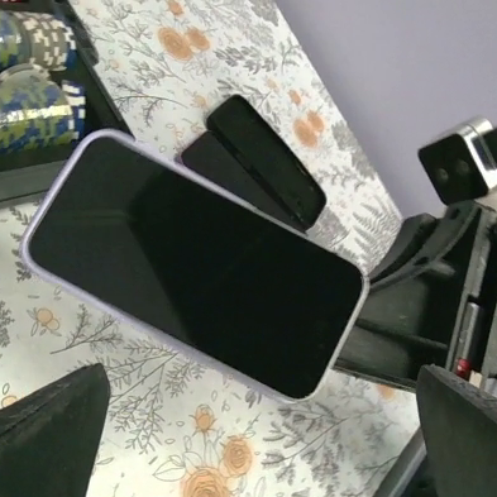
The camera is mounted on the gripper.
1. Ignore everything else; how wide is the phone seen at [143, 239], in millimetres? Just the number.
73
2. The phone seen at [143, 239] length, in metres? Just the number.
0.147
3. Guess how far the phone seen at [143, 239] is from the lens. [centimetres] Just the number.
24.3
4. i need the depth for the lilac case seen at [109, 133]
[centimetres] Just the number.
24.8
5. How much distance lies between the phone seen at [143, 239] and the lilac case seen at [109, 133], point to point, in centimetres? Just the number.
5.2
